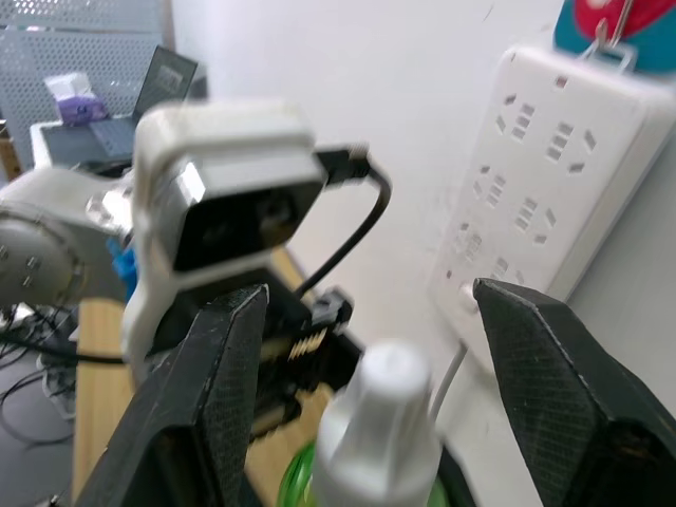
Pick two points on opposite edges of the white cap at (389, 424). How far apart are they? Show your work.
Real span ~ 2.6 cm
Edge pixels: (320, 424), (432, 424)
Span in the image = 432 - 320 = 112 px
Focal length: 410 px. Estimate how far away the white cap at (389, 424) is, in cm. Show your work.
Distance from the camera = focal length * real span / span in the image = 410 * 2.6 / 112 = 9.5 cm
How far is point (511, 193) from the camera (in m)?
0.232
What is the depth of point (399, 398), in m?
0.082
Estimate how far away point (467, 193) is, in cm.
26.5
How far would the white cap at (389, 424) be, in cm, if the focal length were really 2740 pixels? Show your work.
Distance from the camera = focal length * real span / span in the image = 2740 * 2.6 / 112 = 63.6 cm
